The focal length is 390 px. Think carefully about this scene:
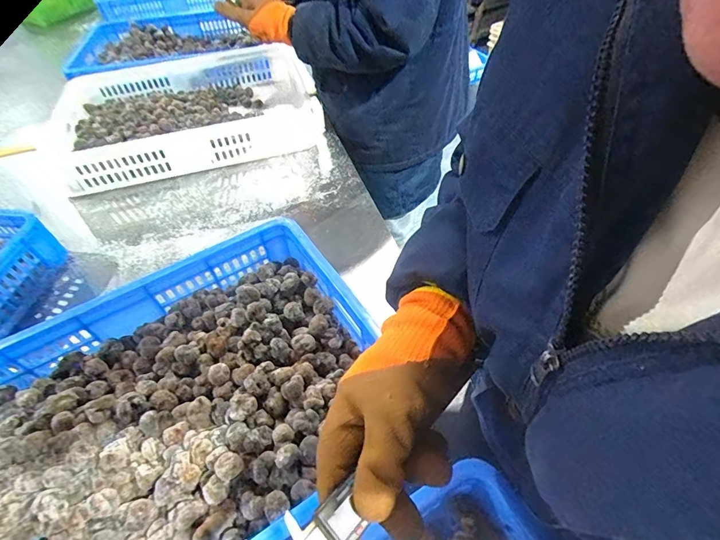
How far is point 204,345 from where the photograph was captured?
0.56 meters

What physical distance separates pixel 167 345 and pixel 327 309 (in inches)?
9.28

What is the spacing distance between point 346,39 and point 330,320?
0.52 m

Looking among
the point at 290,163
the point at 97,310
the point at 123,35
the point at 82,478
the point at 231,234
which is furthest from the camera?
the point at 123,35

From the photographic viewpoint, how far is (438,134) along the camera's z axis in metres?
0.94

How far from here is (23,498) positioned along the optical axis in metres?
0.44

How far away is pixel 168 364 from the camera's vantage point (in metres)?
0.55

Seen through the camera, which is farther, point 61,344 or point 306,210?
point 306,210

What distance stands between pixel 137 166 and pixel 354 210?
0.48 metres

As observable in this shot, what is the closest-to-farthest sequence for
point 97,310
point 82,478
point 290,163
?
1. point 82,478
2. point 97,310
3. point 290,163

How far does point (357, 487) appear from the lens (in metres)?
0.24

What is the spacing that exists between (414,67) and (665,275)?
743 millimetres

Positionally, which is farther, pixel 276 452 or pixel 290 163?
pixel 290 163

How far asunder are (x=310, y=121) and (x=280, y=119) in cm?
8.6

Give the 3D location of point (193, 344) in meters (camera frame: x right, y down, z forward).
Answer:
(-0.238, 0.107, 0.556)

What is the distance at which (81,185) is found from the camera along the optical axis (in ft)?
2.69

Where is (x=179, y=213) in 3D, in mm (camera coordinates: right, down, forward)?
(-372, -117, 801)

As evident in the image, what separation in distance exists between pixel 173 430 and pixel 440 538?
13.32 inches

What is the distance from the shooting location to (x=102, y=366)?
1.793 ft

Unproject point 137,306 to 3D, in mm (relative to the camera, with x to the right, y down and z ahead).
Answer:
(-334, 55, 583)

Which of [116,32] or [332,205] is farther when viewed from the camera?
[116,32]

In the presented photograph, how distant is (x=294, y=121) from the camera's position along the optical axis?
3.204 feet

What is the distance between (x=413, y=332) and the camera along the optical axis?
0.28 m
